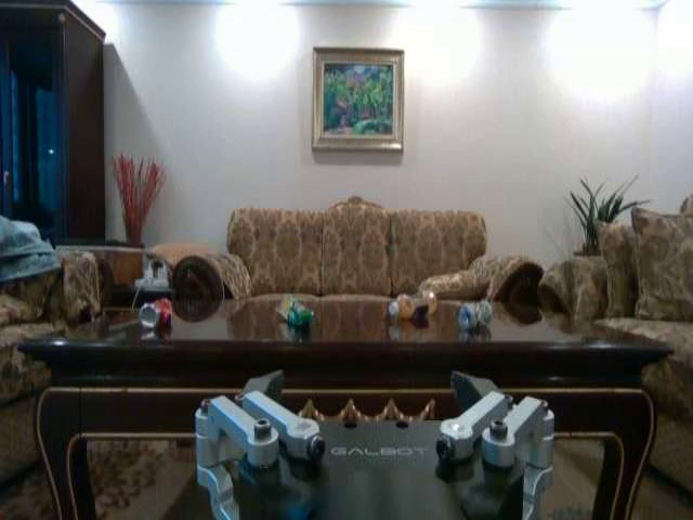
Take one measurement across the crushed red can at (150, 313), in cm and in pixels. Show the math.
Real size ≈ 9.0 cm
Edges: (139, 313), (171, 313)
Size in the image = 171 − 139 = 32 px
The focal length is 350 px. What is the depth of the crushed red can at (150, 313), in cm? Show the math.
Distance = focal length × real size / size in the image = 350 × 9.0 / 32 = 98.4 cm
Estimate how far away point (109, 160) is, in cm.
303.8
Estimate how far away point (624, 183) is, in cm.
311.9
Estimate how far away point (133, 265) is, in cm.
240.8
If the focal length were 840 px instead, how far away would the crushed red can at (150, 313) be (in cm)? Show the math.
Distance = focal length × real size / size in the image = 840 × 9.0 / 32 = 236.2 cm
